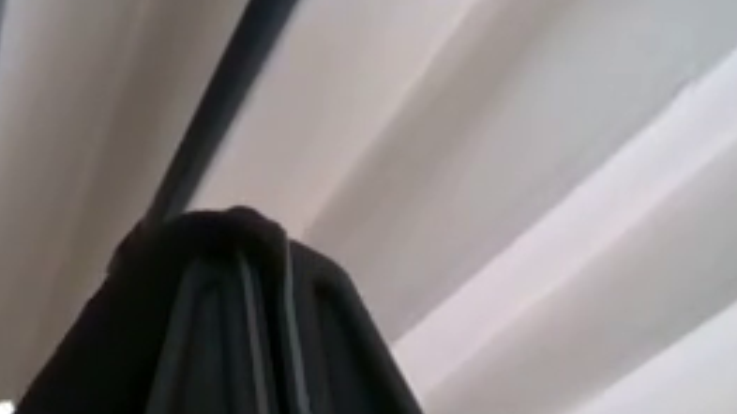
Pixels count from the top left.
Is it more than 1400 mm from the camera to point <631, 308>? no
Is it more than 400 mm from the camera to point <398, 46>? yes
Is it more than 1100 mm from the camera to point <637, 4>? no
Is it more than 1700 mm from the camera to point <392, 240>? no
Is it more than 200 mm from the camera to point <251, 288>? no
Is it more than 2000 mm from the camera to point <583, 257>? no
